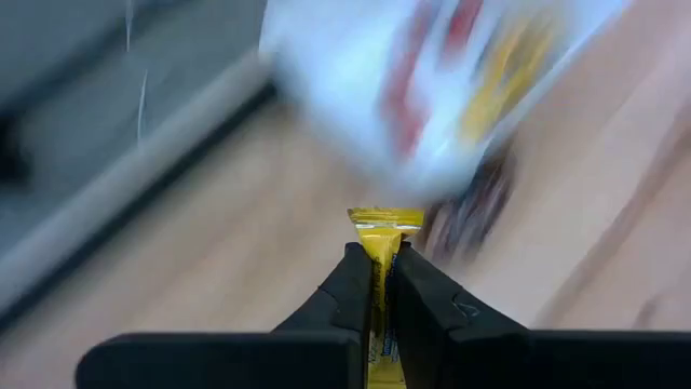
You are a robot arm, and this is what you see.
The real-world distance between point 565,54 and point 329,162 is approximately 18.5 cm.
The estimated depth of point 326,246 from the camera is 22.4 cm.
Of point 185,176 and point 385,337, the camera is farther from point 185,176.
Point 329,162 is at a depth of 23.7 cm.
